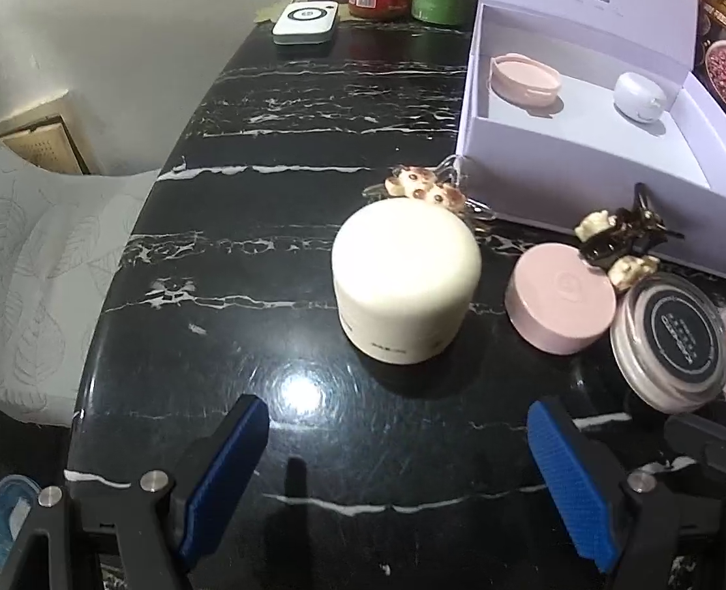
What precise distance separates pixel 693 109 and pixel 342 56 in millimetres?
337

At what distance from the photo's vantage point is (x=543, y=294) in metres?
0.156

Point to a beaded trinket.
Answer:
(423, 187)

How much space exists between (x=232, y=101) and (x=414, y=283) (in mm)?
247

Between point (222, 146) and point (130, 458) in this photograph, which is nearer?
point (130, 458)

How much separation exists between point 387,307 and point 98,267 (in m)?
0.608

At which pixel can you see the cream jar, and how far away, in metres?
[407,278], 0.130 metres

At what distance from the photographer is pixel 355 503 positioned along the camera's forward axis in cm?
13.5

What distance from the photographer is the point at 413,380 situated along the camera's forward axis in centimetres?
16.1

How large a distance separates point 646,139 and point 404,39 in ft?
0.827

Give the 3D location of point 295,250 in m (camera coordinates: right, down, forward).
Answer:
(-0.034, -0.022, 0.199)

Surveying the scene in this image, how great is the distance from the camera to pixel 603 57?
0.276 metres

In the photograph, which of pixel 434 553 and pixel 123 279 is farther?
pixel 123 279

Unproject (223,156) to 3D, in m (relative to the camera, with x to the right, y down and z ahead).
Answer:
(-0.094, -0.091, 0.242)

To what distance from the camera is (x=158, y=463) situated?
14.2cm

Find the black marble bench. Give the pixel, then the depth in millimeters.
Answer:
[296,86], 290 millimeters

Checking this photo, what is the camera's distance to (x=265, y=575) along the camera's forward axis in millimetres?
119

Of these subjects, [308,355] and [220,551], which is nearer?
[220,551]

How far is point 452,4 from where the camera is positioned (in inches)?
13.37

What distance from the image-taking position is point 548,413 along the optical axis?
0.099 meters
